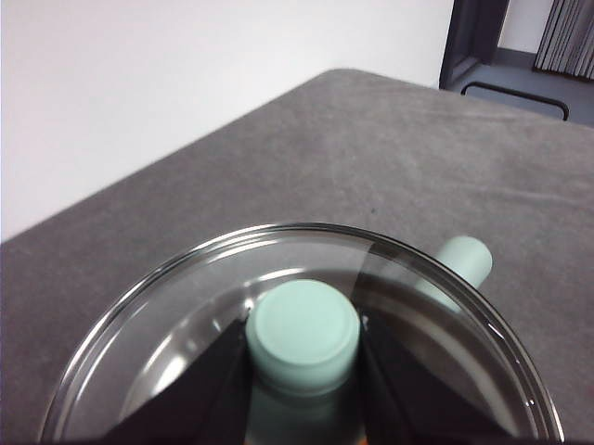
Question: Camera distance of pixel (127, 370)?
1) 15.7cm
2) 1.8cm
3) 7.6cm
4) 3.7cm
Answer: 1) 15.7cm

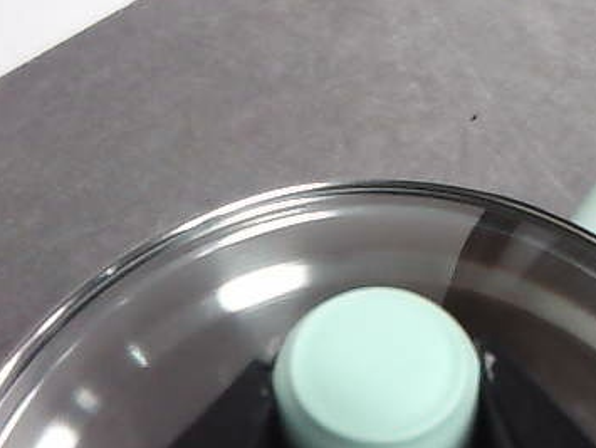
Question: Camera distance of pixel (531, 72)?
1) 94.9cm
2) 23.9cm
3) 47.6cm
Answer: 3) 47.6cm

